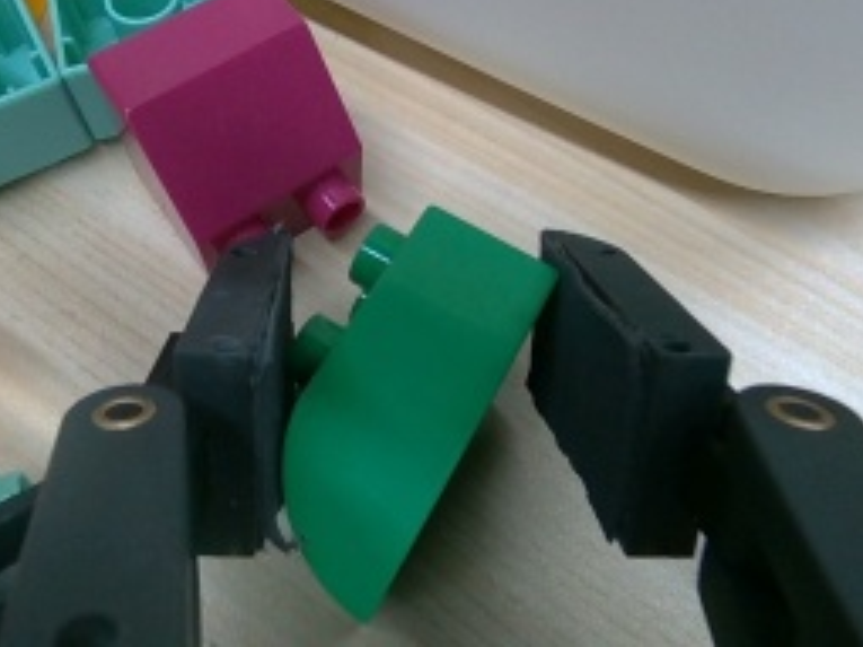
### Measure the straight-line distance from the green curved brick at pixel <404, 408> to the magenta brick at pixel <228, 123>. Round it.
Approximately 0.06m.

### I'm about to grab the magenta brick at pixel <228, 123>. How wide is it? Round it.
Approximately 0.03m.

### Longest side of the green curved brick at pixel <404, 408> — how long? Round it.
Approximately 0.04m.

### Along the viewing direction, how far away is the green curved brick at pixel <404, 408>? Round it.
Approximately 0.08m.

